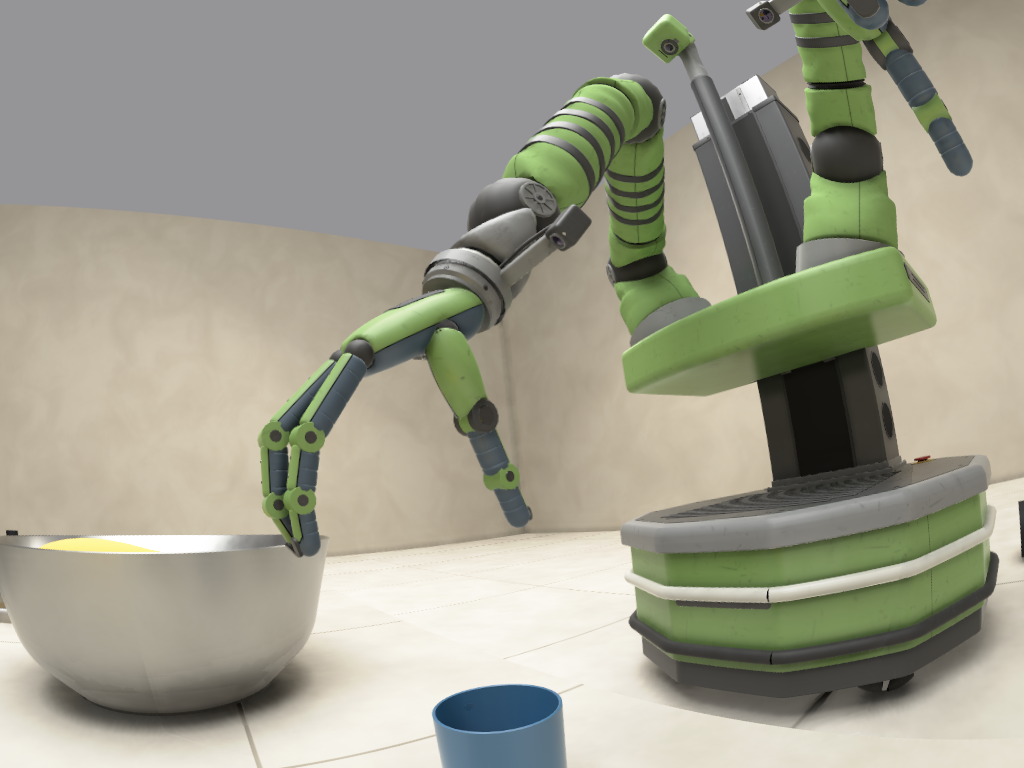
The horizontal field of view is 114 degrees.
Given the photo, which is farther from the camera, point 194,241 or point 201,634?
point 194,241

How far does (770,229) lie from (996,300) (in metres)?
1.795

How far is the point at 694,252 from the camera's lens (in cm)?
307.4

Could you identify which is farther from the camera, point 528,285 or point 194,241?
point 528,285

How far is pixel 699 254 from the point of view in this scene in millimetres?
3041

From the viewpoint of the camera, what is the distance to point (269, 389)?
11.401 feet

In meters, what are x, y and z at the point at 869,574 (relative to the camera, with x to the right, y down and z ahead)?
(0.383, 0.204, 0.432)

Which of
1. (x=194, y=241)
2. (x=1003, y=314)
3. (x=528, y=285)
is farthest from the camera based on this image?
(x=528, y=285)

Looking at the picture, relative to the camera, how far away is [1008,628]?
424 mm

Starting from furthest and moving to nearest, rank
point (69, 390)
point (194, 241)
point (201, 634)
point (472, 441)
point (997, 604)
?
point (194, 241) → point (69, 390) → point (997, 604) → point (201, 634) → point (472, 441)

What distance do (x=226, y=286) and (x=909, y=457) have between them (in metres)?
4.466

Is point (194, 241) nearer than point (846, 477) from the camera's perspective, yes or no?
No

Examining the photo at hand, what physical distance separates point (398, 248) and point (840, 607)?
14.513 feet

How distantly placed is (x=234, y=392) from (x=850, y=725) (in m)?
3.771

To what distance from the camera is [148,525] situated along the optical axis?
2740 mm

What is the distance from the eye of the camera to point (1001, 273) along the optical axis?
1.538m

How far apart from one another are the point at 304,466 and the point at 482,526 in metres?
4.131

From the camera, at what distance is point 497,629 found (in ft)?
3.757

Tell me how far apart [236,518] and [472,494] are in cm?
192.3

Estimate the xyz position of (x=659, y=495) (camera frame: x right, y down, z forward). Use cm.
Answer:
(97.1, 73.4, 324.0)

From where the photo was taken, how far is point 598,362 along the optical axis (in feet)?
12.398

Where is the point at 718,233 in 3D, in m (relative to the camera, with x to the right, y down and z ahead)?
(1.278, -0.932, 2.918)

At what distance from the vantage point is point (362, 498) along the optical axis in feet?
12.093
